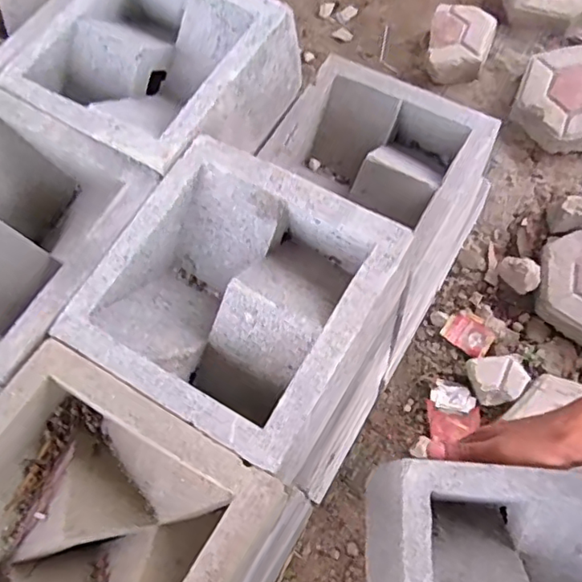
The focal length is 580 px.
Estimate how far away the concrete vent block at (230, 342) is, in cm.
44.8
